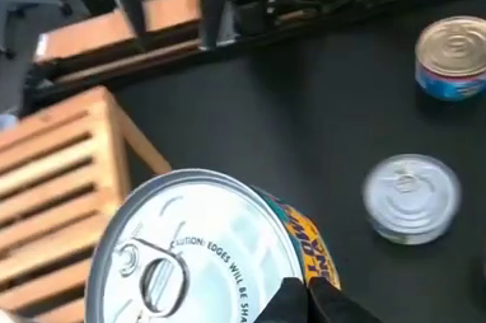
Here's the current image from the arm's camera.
The silver-lidded tin at (x=412, y=183) is staying where it is; to get the silver lid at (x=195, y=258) there, must it go farther from the camera or closer to it? Answer in JSON.
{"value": "farther"}

Taking the silver lid as reference, does the silver-lidded tin at (x=412, y=183) lie to the right or left of it in the picture? Answer in JSON.
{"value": "right"}

The gripper's maximum opening is 4 cm. Is the silver-lidded tin at (x=412, y=183) too wide to go between the fingers? Answer in JSON.
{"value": true}

